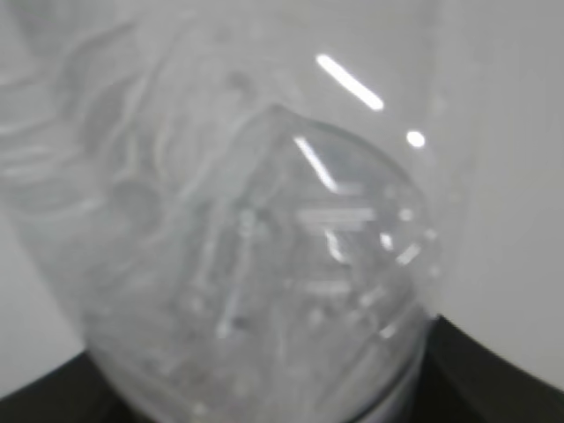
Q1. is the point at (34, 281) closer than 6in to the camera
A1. No.

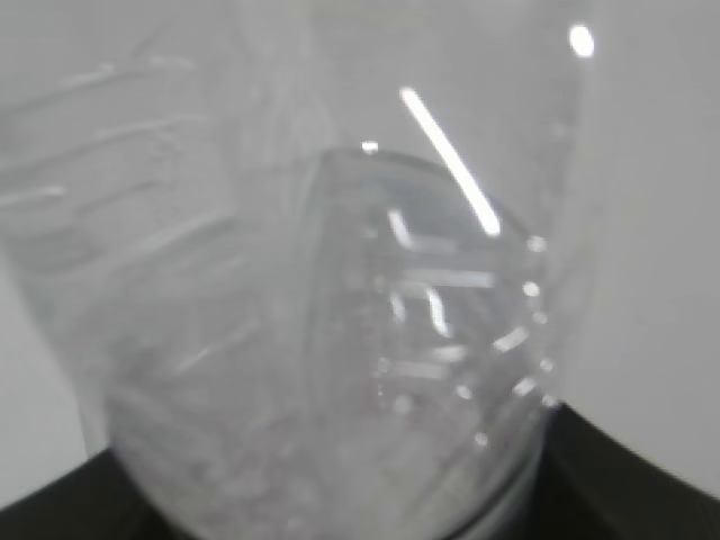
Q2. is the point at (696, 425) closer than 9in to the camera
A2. No.

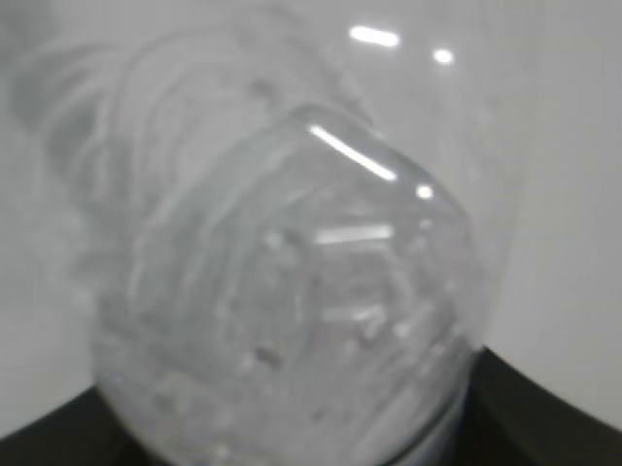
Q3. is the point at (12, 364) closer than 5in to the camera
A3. No.

